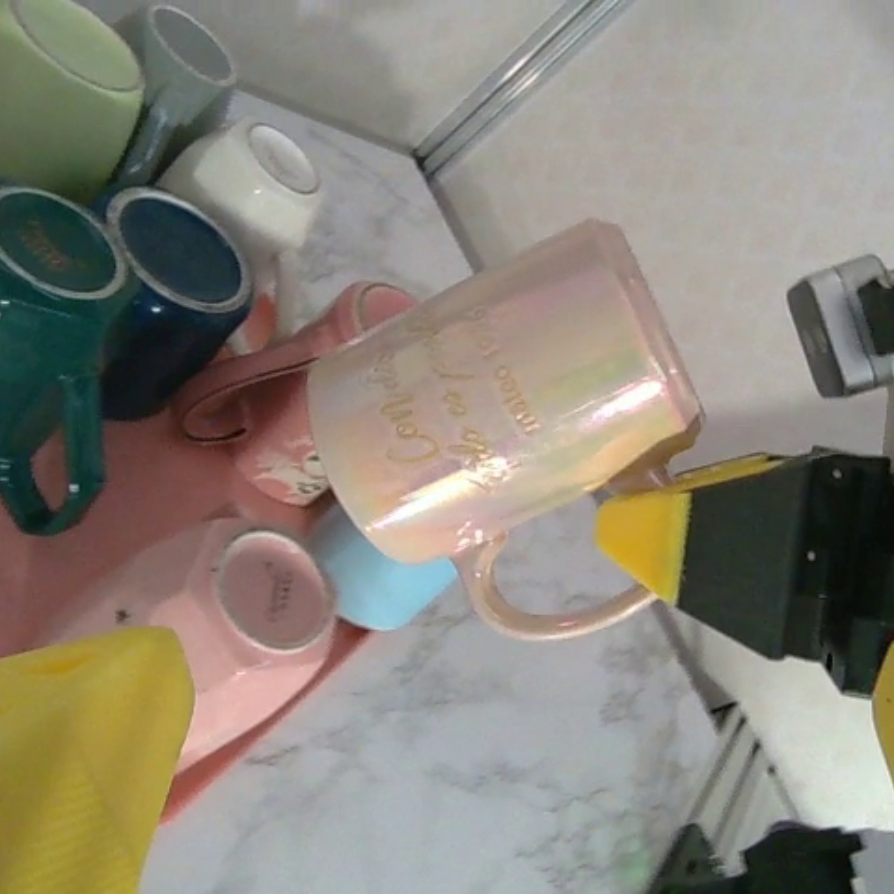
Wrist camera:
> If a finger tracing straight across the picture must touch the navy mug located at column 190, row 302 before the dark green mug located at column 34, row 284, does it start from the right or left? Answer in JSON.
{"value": "right"}
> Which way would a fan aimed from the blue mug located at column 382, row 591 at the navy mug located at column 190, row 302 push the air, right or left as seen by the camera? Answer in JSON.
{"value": "left"}
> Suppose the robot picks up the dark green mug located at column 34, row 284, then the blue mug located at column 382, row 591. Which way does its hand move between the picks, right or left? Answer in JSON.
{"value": "right"}
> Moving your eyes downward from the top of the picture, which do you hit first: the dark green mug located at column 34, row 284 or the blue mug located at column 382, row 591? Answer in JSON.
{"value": "the dark green mug"}
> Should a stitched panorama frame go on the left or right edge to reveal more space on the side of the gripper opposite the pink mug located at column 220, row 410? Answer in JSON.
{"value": "right"}
